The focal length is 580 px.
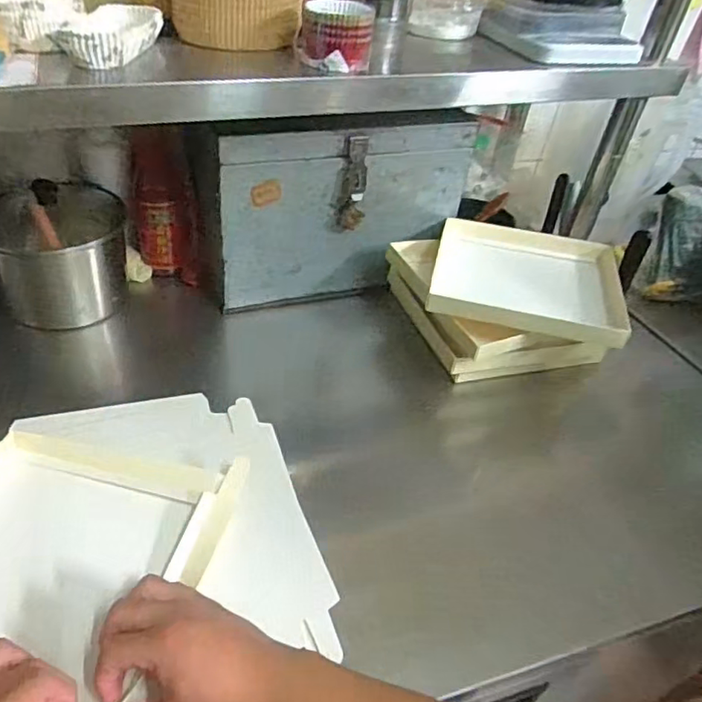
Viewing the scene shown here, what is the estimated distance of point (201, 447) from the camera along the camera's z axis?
23.57 inches

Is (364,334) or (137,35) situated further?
(364,334)

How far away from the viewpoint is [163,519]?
1.712 feet

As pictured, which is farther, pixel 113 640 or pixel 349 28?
pixel 349 28

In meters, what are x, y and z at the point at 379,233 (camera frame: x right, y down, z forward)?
(0.037, -0.164, 0.840)

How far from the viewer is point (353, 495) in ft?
3.532

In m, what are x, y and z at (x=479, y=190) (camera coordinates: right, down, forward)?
(0.221, -0.279, 1.069)

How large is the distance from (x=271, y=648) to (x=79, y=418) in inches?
13.81

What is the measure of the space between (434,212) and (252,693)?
663mm

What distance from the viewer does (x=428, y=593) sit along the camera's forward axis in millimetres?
1046

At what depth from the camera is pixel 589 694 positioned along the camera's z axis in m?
1.134

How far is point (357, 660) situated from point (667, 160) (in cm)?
98.9

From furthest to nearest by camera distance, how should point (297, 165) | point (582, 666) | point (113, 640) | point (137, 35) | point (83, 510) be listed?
point (582, 666) > point (297, 165) > point (137, 35) > point (83, 510) > point (113, 640)

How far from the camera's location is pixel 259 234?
75.7 cm

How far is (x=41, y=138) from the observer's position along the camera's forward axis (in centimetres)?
78.0

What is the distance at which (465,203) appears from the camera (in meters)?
1.102

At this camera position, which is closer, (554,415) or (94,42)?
(94,42)

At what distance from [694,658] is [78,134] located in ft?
4.084

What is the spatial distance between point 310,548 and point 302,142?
1.552 ft

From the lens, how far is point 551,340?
71.9 cm

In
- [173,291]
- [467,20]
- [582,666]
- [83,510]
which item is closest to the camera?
[83,510]

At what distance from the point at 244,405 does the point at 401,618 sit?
608mm

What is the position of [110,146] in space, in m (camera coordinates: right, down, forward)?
(-0.340, -0.288, 0.806)
